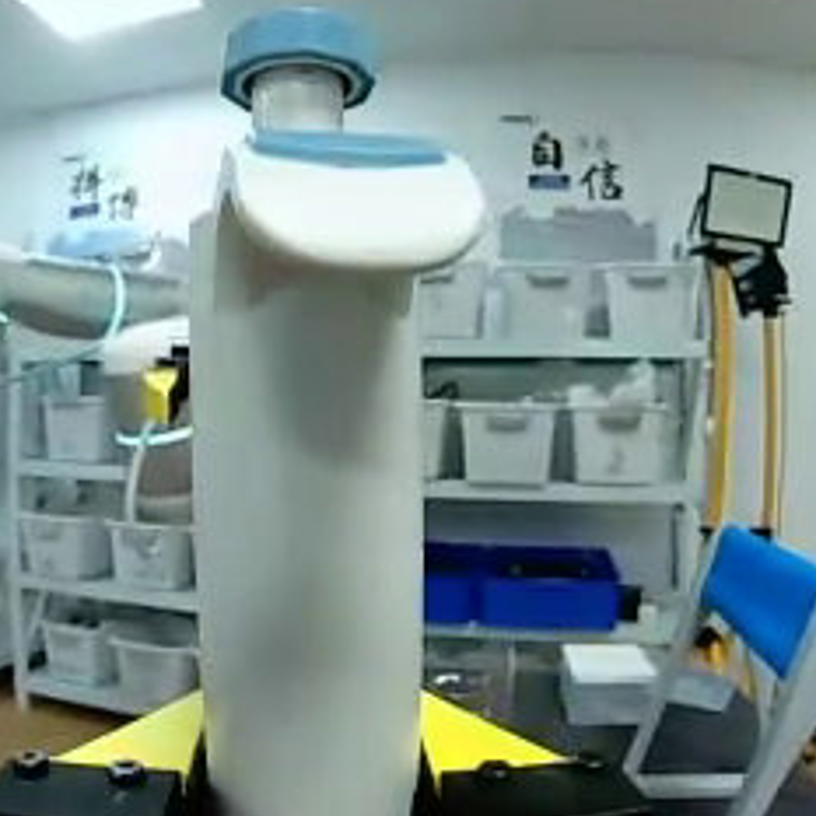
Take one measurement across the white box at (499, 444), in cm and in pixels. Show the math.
Actual size ≈ 25.1 cm
Endpoints: (464, 444), (551, 444)
Size in the image = 551 - 464 = 87 px
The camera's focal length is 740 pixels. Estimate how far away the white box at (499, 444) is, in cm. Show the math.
Distance from the camera = focal length × actual size / size in the image = 740 × 25.1 / 87 = 213.5 cm
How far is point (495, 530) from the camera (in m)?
2.66
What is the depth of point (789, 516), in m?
2.33
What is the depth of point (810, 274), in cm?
231.7
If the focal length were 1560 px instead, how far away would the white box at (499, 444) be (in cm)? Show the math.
Distance from the camera = focal length × actual size / size in the image = 1560 × 25.1 / 87 = 450.1 cm
